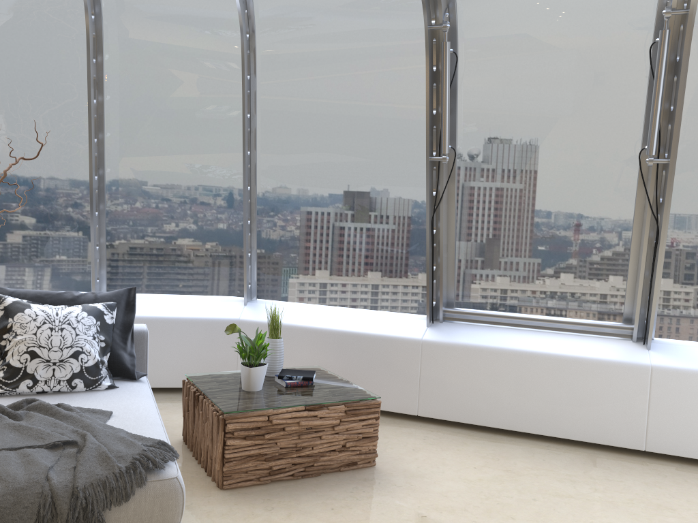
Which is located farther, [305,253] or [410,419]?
[305,253]

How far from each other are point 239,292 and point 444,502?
2.94 metres

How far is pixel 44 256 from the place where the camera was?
16.6 ft

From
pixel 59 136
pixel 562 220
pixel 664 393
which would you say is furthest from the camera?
pixel 59 136

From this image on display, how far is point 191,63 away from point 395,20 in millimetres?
1643

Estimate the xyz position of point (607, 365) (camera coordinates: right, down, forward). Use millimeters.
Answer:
(1738, 698, 4062)

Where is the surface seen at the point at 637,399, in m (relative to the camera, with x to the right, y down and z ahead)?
(1.91, 0.91, 4.00)

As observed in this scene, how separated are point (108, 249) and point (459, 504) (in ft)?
11.7

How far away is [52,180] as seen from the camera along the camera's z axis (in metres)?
4.86

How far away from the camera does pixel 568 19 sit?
3.95 metres

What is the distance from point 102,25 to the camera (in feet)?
14.8

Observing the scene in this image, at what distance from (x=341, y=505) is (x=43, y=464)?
1.48 meters

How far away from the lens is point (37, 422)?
2595 mm

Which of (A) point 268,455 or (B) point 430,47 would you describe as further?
(B) point 430,47

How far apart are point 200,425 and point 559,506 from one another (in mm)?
2021

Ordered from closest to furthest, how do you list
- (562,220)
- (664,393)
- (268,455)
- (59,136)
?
1. (268,455)
2. (664,393)
3. (562,220)
4. (59,136)

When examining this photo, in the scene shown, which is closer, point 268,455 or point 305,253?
point 268,455

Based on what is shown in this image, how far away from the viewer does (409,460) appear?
3757 mm

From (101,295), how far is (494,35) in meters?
3.12

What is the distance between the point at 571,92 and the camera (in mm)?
4117

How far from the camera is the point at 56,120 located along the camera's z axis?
15.5 ft

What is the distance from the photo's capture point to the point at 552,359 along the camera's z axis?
13.7 feet

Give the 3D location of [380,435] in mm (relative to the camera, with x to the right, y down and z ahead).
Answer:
(220, 1206, 4187)
